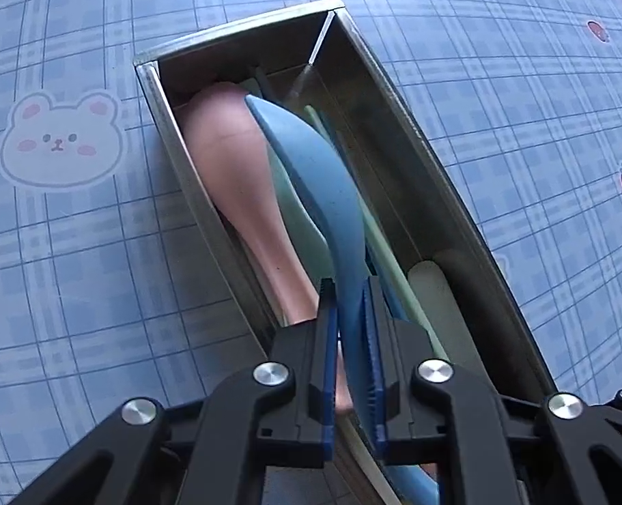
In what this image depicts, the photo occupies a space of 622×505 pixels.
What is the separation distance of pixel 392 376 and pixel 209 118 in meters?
0.12

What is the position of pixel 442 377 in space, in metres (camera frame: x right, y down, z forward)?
(0.026, 0.025, 0.079)

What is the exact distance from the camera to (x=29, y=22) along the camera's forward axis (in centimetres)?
17.0

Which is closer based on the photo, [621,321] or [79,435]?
[79,435]

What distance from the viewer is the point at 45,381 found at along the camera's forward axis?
149mm

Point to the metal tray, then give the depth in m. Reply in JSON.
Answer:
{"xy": [418, 155], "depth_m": 0.165}

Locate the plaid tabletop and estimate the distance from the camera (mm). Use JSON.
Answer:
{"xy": [5, 243], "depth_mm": 154}

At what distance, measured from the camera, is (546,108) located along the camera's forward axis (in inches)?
9.57

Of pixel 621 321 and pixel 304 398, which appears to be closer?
pixel 304 398

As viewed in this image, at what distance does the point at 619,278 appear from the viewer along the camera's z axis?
9.17 inches

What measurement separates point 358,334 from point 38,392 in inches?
5.56

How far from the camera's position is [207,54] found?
0.514 ft

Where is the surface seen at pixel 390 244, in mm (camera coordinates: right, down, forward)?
(36, -3, 193)

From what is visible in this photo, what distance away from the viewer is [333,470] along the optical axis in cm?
17.1

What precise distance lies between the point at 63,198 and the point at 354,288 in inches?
5.39

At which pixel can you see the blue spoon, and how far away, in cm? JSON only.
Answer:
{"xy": [314, 175], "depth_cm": 10.7}

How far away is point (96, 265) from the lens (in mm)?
164

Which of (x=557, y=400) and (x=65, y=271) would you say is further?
(x=65, y=271)

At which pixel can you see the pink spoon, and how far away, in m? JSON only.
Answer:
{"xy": [237, 168], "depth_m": 0.157}

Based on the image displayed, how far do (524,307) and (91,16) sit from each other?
28.6cm

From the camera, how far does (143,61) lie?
142mm
